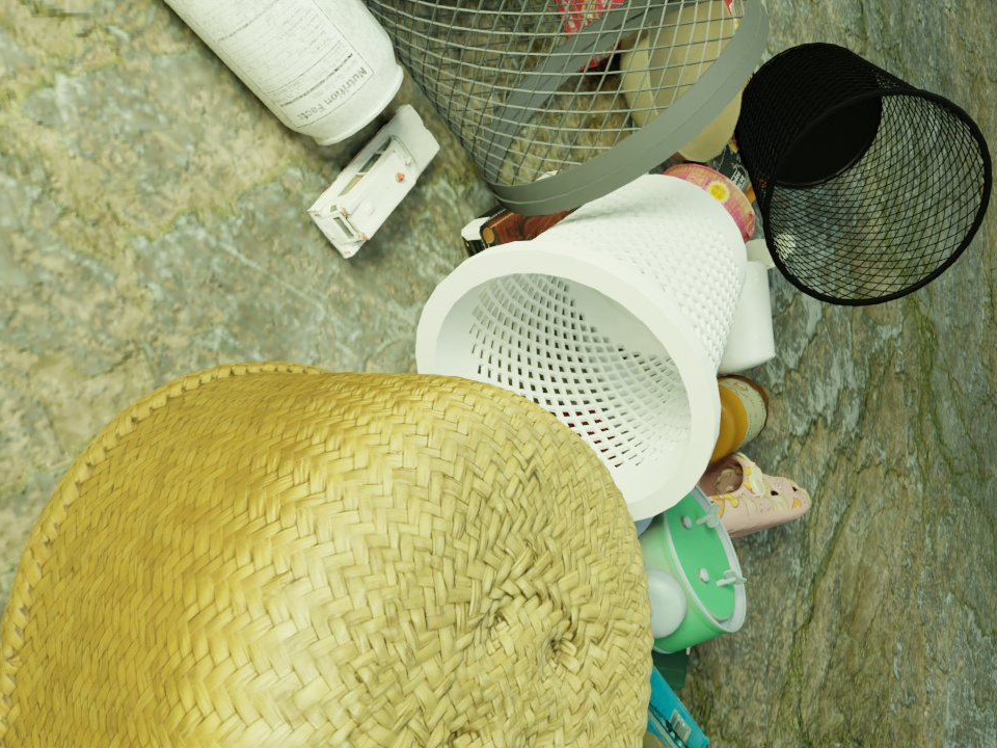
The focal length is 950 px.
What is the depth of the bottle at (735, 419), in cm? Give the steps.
Edge pixels: (724, 376), (715, 463)
True size ≈ 8.2 cm
Apparent size = √((724 − 715)² + (463 − 376)²) = 87 px
Distance = focal length × true size ÷ apparent size = 950 × 8.2 ÷ 87 = 89.5 cm
